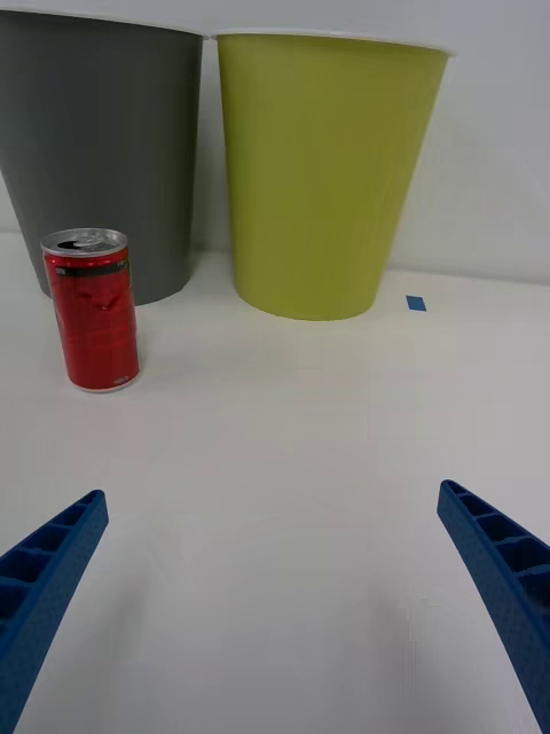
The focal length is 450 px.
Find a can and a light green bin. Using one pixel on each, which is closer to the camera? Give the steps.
Can: pixel (91, 283), depth ~ 27.6 cm
Light green bin: pixel (321, 158), depth ~ 35.4 cm
Comparison: 27.6 < 35.4
Closer: can
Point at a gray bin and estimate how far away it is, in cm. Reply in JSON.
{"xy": [79, 120], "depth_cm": 33.5}
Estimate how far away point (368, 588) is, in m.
0.213
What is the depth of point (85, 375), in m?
0.313
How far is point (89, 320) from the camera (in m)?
0.289
